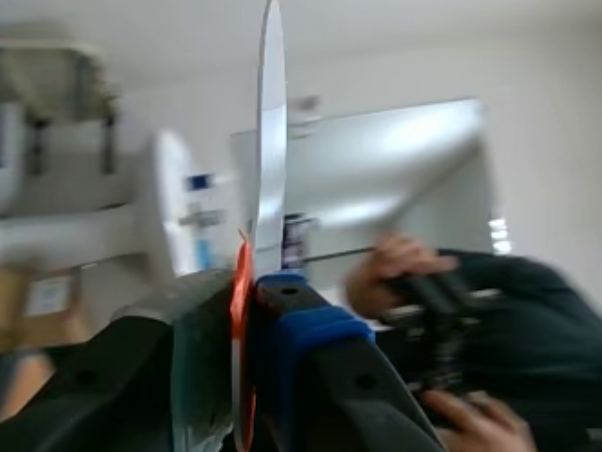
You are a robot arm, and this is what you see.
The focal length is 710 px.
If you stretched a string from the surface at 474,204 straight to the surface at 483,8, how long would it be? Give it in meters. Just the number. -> 0.73
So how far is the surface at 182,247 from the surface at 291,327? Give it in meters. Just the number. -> 2.23
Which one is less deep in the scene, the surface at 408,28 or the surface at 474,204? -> surface at 408,28
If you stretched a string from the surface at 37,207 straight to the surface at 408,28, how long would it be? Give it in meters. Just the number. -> 1.44
